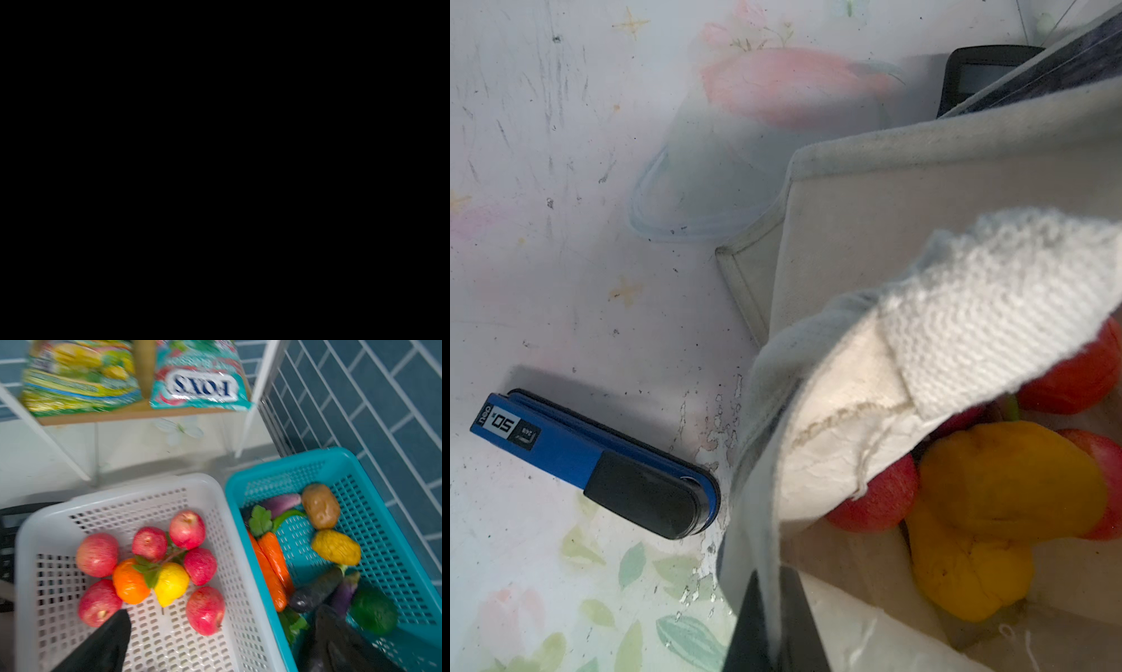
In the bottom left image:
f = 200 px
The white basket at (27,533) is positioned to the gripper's left.
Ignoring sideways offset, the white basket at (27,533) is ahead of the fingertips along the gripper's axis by 0.145 meters.
